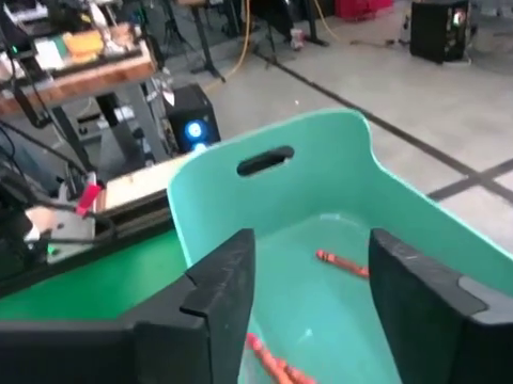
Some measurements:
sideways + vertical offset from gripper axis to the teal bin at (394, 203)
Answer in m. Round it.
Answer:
Shift 0.09 meters to the right and 0.07 meters down.
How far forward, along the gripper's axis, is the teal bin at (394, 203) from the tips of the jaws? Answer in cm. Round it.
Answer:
Around 19 centimeters to go.
